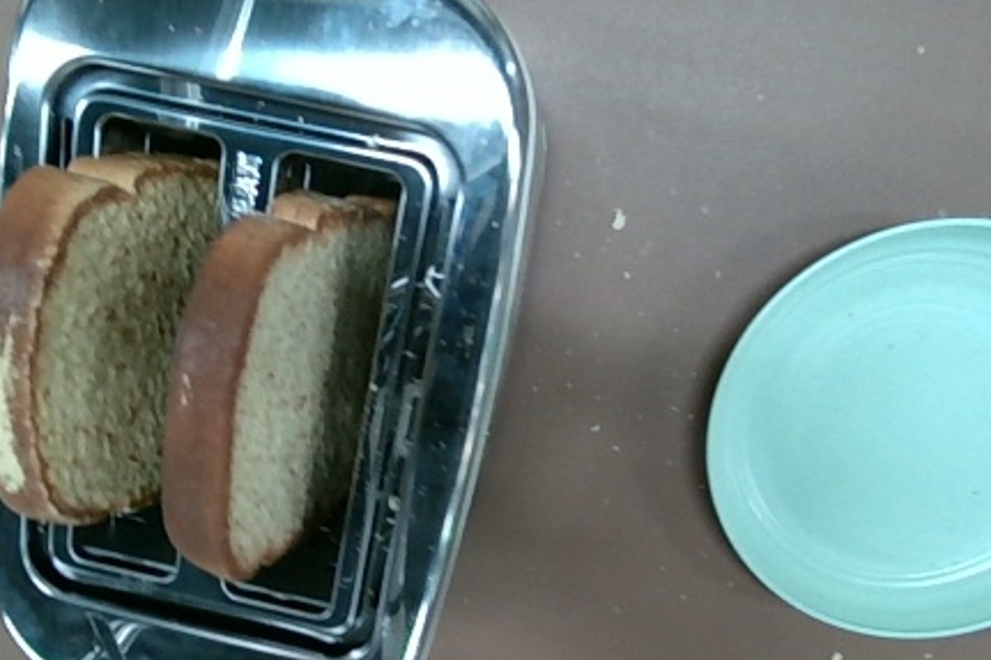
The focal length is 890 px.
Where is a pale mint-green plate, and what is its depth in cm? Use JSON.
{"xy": [941, 410], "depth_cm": 41.6}
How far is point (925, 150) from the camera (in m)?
0.391
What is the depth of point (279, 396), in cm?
24.3
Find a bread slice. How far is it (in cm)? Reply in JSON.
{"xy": [93, 247], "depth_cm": 23.0}
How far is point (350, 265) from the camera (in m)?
0.259
